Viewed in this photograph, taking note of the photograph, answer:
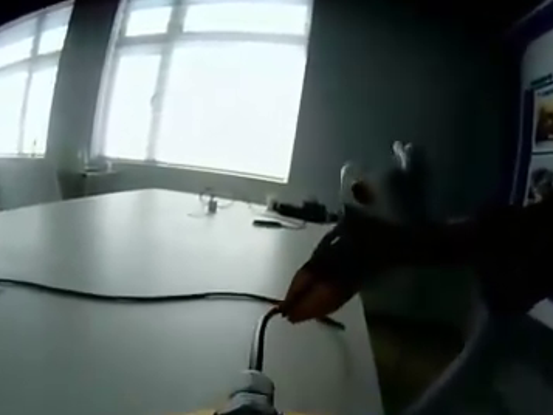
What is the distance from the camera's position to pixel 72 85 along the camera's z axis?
9.044 feet

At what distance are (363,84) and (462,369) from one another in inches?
90.20

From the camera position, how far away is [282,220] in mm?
1511

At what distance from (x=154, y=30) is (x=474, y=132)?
9.302 feet

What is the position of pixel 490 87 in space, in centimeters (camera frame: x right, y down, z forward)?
(163.0, -99.2, 200.8)

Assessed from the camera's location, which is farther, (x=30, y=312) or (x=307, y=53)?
(x=307, y=53)

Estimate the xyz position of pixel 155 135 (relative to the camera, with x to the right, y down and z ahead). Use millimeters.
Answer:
(-1033, -661, 2695)

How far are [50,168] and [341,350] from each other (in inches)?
78.17

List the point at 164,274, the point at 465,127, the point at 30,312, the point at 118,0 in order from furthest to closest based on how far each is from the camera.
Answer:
the point at 118,0, the point at 465,127, the point at 164,274, the point at 30,312

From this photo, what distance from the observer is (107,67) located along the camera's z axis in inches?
106.20

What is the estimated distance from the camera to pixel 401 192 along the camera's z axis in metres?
0.287

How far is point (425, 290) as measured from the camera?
2346 mm

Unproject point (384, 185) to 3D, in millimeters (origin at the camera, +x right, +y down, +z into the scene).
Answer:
(98, -23, 288)

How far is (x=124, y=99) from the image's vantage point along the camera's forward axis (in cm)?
273.9

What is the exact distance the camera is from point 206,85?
2.573m

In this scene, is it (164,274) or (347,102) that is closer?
(164,274)

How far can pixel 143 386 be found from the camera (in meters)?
0.273

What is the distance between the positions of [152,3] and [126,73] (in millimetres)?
779

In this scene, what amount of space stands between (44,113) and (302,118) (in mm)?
2814

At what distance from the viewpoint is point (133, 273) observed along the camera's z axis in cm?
57.3

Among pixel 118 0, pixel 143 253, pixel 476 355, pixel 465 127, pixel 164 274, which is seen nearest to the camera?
pixel 476 355

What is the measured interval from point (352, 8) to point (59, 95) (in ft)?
9.571
